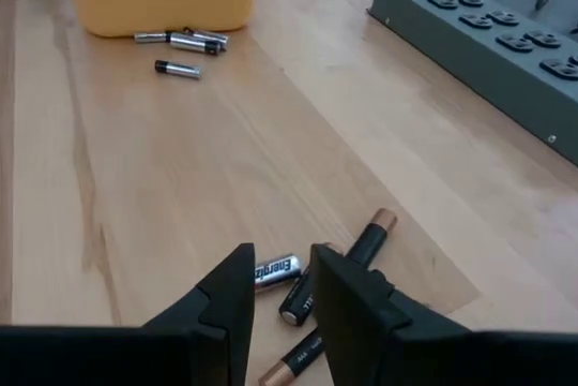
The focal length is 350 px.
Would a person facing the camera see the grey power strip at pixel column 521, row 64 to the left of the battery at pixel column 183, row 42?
yes
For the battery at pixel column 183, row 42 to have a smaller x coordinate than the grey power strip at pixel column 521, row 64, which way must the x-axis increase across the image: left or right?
right
